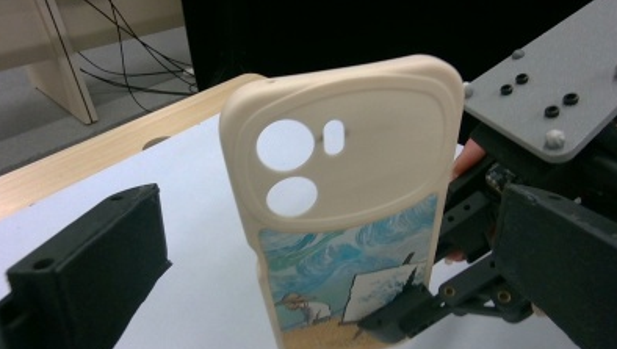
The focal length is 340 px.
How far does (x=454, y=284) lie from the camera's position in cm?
15.7

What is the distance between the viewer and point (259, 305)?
0.872 ft

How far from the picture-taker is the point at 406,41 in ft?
3.099

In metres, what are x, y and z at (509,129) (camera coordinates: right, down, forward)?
(0.075, -0.017, 0.127)

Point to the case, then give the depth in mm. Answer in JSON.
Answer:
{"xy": [346, 163], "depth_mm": 115}

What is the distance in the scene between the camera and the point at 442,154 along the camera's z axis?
12.0cm

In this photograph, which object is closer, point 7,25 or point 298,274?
point 298,274

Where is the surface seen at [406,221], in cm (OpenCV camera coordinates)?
(3.9, 1.8, 13.5)

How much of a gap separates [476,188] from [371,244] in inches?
3.02

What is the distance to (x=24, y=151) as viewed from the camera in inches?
54.05

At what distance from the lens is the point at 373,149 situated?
114 mm

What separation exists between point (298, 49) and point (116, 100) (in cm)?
106.6

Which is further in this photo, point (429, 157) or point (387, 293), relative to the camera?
point (387, 293)

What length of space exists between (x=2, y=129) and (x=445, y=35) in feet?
6.007

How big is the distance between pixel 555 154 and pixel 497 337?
8.21 inches

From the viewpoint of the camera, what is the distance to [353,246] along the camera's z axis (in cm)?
13.7

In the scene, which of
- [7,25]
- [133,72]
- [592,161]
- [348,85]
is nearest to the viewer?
[348,85]

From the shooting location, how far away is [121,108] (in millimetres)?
1654
